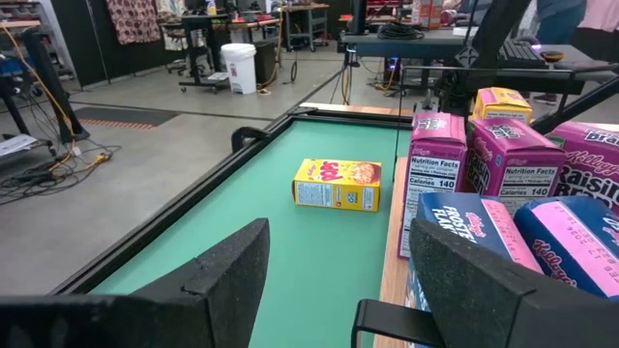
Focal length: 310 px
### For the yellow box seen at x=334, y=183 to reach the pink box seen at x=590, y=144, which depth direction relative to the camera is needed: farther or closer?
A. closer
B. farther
A. closer

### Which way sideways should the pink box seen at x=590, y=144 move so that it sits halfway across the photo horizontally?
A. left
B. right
A. left

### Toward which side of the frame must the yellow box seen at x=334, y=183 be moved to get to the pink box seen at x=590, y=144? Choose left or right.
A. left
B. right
B. right

